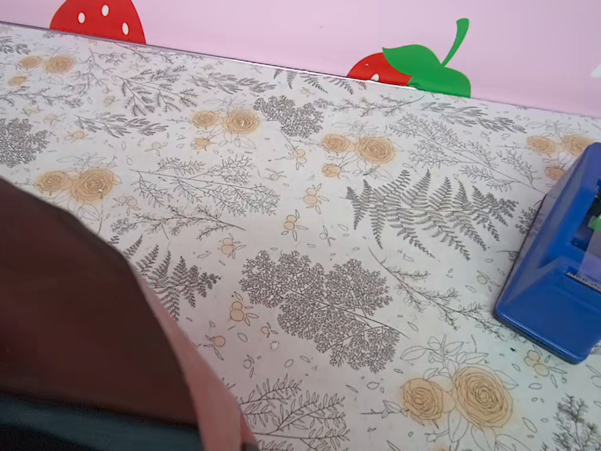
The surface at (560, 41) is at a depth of 487 millimeters.
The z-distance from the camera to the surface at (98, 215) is 348 millimeters.
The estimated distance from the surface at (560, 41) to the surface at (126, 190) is 488 millimeters.
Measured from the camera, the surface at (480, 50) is 504 millimeters away.
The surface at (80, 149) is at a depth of 395 millimeters.
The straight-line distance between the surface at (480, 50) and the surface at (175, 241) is 407 millimeters.
